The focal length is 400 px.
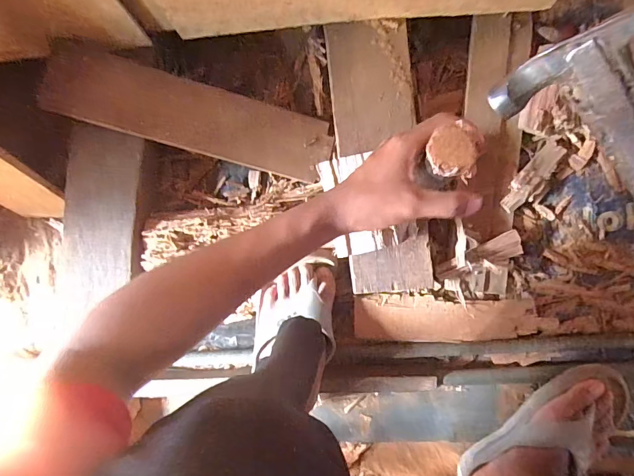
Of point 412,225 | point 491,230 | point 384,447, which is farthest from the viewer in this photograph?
point 384,447

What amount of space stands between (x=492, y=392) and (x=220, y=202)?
519 millimetres

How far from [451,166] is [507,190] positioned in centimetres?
31.8

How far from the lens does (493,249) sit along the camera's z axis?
583mm

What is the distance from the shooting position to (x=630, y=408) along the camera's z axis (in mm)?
586

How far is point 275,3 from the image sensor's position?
1.651 ft

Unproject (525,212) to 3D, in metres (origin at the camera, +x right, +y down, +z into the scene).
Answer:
(0.321, -0.040, 0.615)

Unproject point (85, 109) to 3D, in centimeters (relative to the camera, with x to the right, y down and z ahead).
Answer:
(-32.9, -18.2, 55.2)

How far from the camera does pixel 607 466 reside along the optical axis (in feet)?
1.90

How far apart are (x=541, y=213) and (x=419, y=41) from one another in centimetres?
32.4

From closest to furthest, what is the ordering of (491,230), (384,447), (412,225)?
(412,225)
(491,230)
(384,447)

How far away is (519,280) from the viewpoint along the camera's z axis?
61.1 cm

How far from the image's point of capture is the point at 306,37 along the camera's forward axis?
61.0cm

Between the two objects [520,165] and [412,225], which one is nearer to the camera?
[412,225]

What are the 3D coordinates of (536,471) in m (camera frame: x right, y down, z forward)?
(0.305, 0.326, 0.561)

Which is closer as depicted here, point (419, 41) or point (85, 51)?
point (85, 51)

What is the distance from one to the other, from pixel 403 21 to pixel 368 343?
468 millimetres

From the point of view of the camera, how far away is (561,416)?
0.56 m

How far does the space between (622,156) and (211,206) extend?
52.4 cm

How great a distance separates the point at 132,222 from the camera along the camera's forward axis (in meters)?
0.58

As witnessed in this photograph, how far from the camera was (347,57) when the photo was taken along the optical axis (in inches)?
21.94

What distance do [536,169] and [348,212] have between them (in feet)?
1.25
